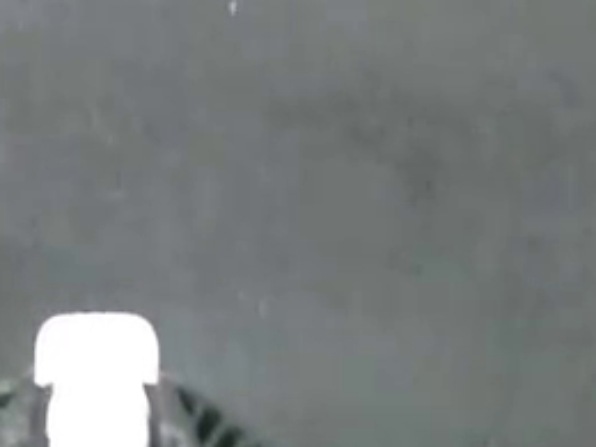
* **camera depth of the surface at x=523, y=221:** 20.9cm
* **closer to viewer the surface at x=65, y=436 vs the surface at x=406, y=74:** The surface at x=65, y=436
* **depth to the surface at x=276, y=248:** 20.0cm
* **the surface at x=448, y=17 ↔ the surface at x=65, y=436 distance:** 12.1cm
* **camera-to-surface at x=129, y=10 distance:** 19.3cm
